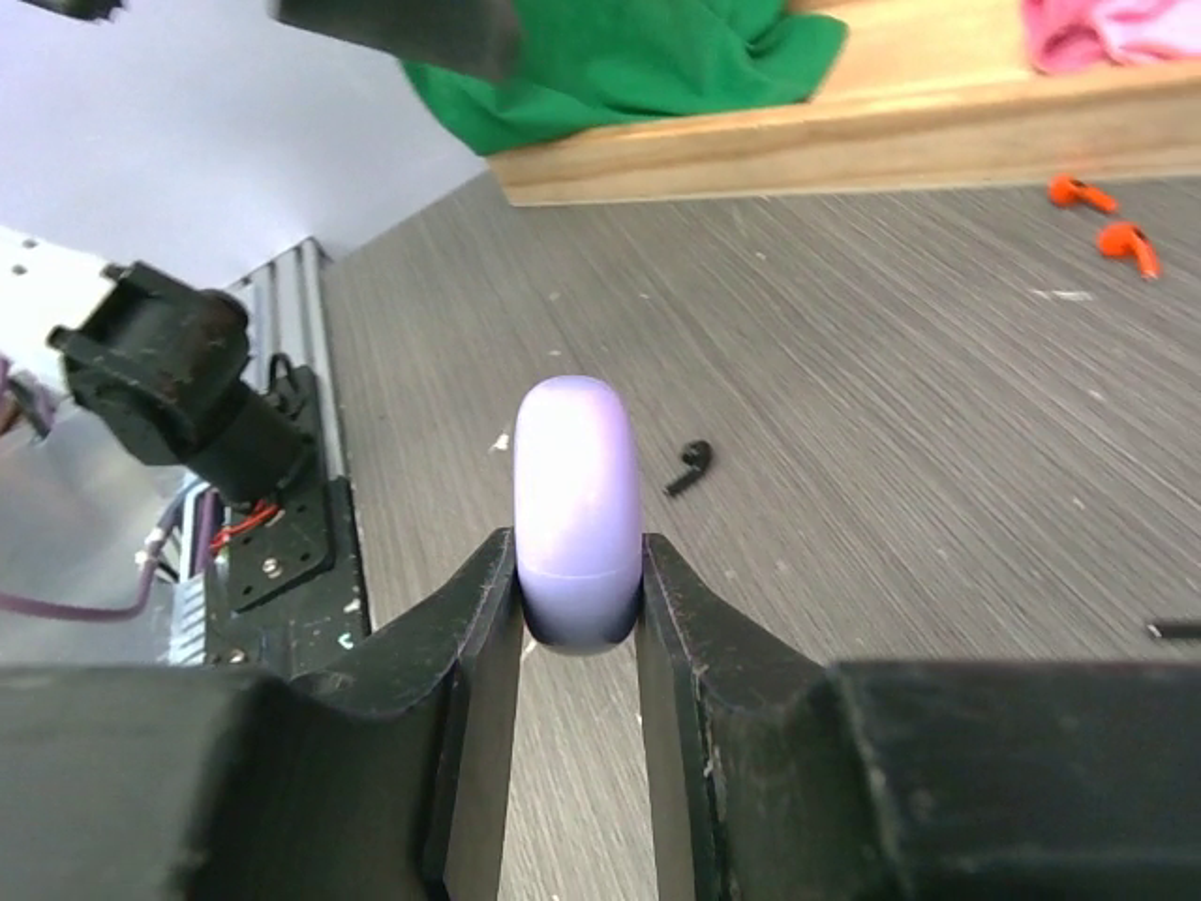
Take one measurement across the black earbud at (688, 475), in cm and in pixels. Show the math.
Actual span ≈ 2.7 cm
Edge pixels: (680, 493), (703, 442)
Apparent span = sqrt((703 - 680)^2 + (493 - 442)^2) = 56 px
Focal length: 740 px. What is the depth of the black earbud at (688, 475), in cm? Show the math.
Distance from the camera = focal length * actual span / apparent span = 740 * 2.7 / 56 = 35.7 cm
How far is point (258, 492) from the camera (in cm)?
45.6
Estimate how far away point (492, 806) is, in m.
0.103
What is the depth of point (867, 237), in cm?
40.9
